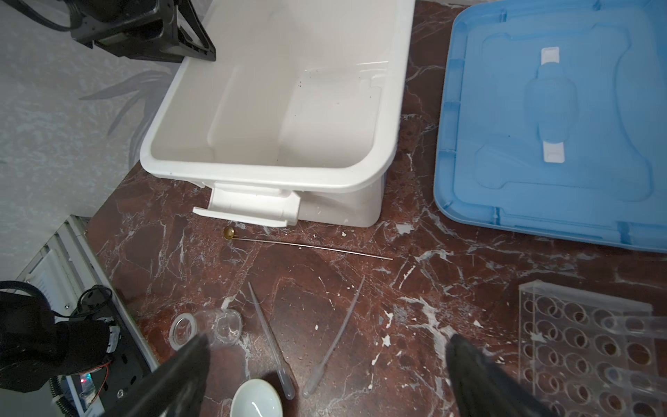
the point at <56, 239> z distance from camera (inches) = 19.9
the point at <129, 164> z distance from camera (inches) = 22.1
the point at <50, 250> z distance from camera (inches) = 19.5
the point at <446, 305> z distance from camera (inches) = 10.1
the point at <393, 37> z distance from camera (inches) = 7.2
the point at <391, 186> z distance from camera (inches) = 12.7
estimated depth of the point at <138, 177> (inches) = 19.5
